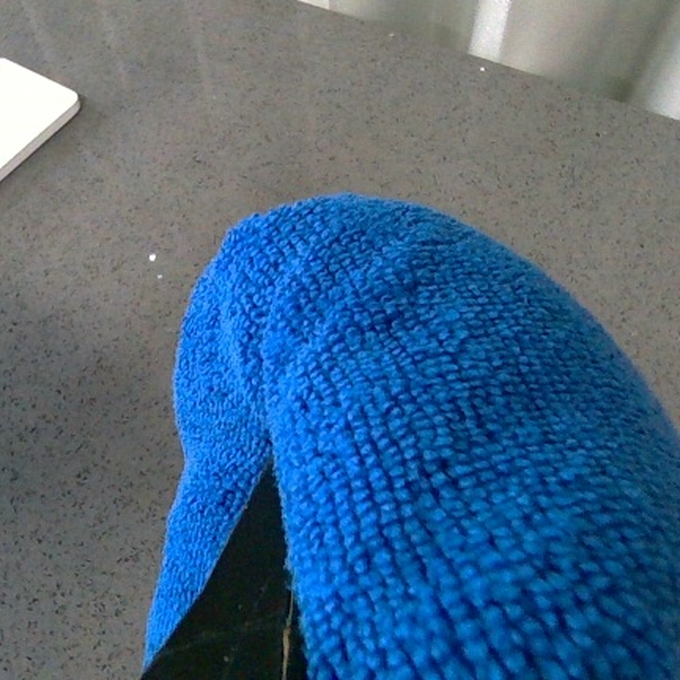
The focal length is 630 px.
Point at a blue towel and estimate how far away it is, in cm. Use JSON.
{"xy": [499, 510], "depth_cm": 6.0}
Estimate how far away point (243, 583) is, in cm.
6.4
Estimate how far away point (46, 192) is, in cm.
47.3
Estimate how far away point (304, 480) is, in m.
0.068
